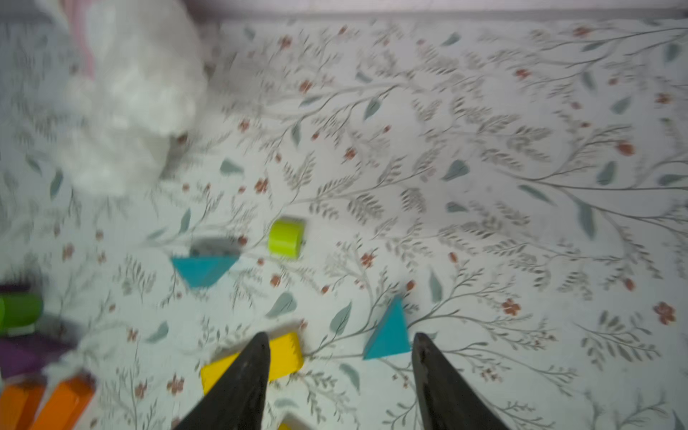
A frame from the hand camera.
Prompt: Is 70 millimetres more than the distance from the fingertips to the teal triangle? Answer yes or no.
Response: No.

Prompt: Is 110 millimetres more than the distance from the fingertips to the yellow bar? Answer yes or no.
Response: No.

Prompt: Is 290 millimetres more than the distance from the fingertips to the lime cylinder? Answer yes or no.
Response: Yes.

